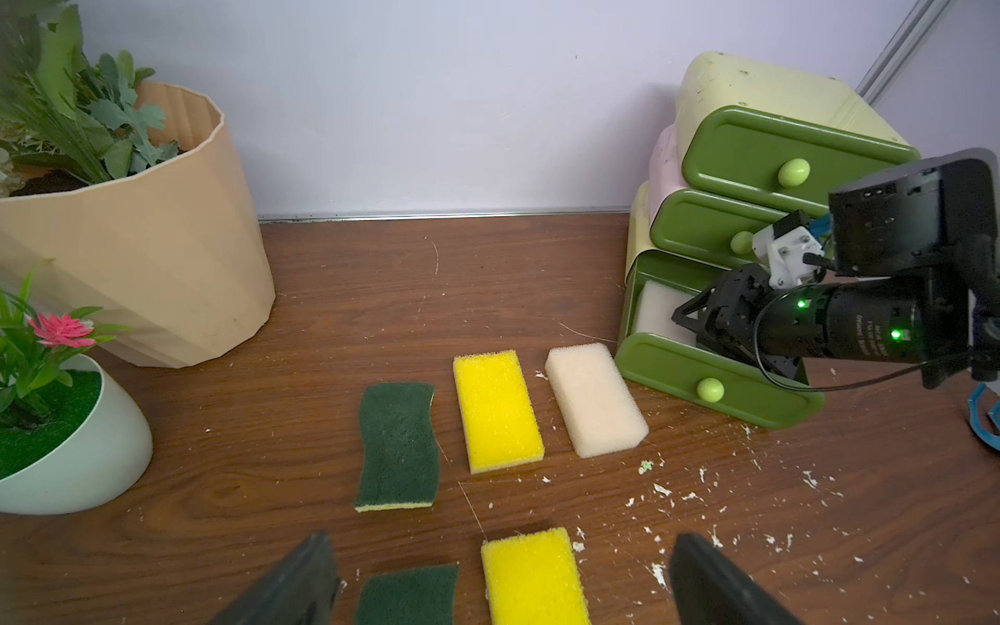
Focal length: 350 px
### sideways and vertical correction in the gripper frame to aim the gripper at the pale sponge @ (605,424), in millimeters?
right 104 mm; down 138 mm

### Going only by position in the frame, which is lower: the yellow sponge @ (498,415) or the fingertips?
the fingertips

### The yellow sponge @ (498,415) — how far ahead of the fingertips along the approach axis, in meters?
0.210 m

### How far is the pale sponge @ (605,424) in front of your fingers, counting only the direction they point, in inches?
8.2 in

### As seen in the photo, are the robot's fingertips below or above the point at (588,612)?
above

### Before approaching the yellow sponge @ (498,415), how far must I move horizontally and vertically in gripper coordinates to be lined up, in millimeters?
left 1 mm; down 129 mm

